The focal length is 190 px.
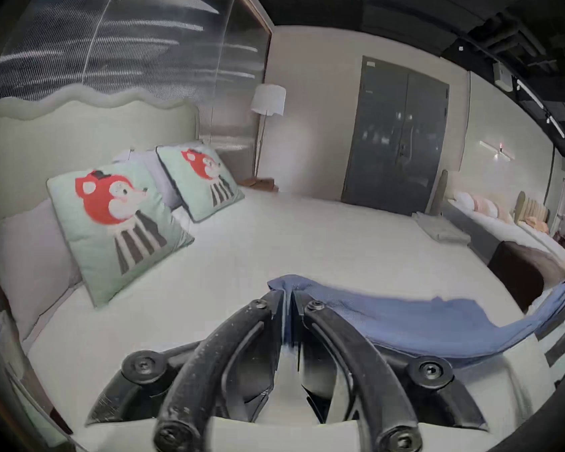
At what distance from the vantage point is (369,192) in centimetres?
263.2

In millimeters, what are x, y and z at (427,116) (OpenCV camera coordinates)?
(2112, -1575, 1915)

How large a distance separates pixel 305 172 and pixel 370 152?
1.00 meters

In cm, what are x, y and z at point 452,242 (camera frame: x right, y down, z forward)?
(97.7, 11.8, 80.3)

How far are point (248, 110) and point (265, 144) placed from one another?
0.65 m

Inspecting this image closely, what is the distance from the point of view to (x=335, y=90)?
212.6 centimetres

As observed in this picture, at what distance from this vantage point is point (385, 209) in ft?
8.78

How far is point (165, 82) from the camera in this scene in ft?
2.73

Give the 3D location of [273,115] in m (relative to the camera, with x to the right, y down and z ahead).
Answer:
(-0.139, -1.608, 2.462)

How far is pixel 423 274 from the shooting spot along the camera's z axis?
22.60 inches

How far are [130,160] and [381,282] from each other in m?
0.98

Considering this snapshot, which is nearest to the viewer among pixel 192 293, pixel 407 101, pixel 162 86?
pixel 192 293

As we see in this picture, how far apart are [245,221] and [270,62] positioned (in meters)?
2.72

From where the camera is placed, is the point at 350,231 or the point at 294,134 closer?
the point at 350,231

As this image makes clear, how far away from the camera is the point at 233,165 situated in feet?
6.77

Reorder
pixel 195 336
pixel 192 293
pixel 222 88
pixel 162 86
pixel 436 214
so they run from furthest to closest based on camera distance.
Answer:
1. pixel 436 214
2. pixel 222 88
3. pixel 162 86
4. pixel 192 293
5. pixel 195 336

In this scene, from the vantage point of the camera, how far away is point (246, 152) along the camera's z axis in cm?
231.3

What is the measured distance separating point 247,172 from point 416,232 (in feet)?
6.98

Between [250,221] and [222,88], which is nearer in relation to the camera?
[250,221]

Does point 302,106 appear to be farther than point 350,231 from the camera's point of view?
Yes

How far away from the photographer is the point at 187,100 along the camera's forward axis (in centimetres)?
106.2

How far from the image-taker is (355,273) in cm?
58.0

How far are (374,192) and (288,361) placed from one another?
2.79m
